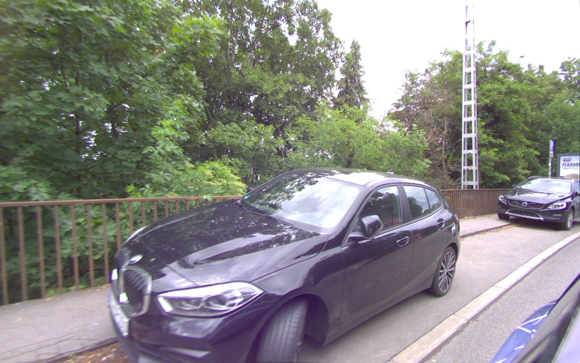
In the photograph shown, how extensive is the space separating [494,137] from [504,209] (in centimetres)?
750

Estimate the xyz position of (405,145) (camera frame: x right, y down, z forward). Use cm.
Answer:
(463, -122, 1165)

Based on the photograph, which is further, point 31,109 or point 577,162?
point 577,162

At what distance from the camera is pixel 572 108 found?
60.3ft

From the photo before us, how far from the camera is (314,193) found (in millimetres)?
4150

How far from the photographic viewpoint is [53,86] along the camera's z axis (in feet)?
13.3

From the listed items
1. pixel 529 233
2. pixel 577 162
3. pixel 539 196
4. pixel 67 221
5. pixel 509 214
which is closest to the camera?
pixel 67 221

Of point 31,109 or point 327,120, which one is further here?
point 327,120

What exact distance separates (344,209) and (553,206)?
8.08m

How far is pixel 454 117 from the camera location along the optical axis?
1769cm

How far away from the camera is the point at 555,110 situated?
1895 cm

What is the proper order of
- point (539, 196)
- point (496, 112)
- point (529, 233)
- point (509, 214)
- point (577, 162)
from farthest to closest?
1. point (496, 112)
2. point (577, 162)
3. point (509, 214)
4. point (539, 196)
5. point (529, 233)

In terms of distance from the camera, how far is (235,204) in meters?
3.36

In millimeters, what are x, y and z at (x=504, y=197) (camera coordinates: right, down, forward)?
(7205, 622, 9876)

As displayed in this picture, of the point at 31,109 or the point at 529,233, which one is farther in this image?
the point at 529,233

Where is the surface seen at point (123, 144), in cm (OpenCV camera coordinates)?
(-286, -57, 528)

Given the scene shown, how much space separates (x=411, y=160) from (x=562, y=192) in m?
4.79

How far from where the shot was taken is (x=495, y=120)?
19.1 meters

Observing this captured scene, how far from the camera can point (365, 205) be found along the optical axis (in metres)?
3.48

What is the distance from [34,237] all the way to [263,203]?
3.21 m

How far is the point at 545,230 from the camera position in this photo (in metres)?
8.43

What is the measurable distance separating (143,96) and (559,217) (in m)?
11.3

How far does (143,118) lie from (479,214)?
1115 centimetres
